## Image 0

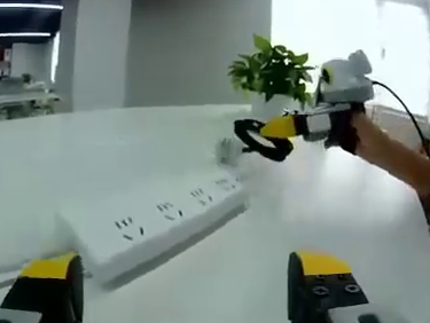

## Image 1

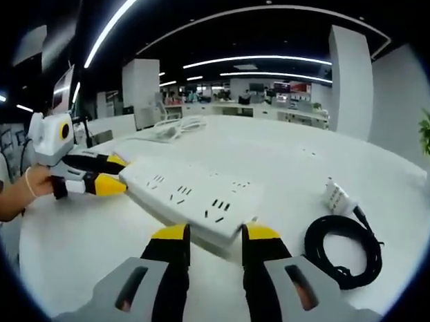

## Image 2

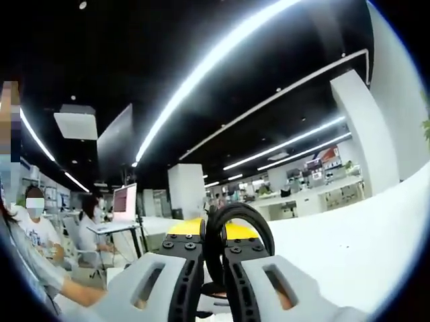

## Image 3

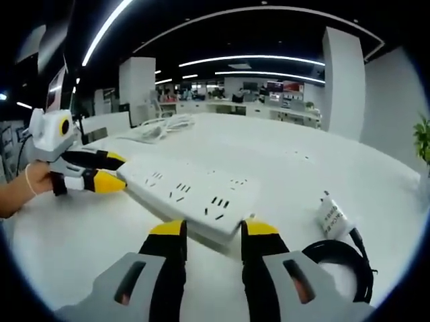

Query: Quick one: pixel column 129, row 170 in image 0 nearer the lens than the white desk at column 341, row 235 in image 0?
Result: nope
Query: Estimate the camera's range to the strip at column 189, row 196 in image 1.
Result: 6.0 inches
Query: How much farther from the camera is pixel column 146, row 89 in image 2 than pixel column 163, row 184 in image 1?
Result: 73.8 inches
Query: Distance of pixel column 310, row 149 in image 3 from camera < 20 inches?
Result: yep
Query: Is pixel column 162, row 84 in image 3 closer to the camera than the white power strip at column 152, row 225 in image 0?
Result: nope
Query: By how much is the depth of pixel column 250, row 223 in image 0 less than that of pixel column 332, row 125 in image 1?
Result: 74.0 inches
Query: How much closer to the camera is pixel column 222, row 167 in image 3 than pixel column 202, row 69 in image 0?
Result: 98.5 inches
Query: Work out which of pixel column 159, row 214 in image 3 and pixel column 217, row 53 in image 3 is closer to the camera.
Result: pixel column 159, row 214 in image 3
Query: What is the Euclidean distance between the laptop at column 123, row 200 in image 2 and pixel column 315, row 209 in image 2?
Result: 98.5 inches
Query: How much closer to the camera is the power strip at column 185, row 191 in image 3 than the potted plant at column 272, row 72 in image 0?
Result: 29.3 inches
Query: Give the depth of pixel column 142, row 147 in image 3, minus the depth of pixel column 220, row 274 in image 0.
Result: 7.2 inches
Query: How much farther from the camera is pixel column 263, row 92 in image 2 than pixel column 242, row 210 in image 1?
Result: 95.0 inches
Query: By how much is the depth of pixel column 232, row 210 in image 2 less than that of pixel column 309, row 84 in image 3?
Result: 124.9 inches
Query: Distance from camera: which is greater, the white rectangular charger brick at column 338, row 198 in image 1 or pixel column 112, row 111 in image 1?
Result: pixel column 112, row 111 in image 1
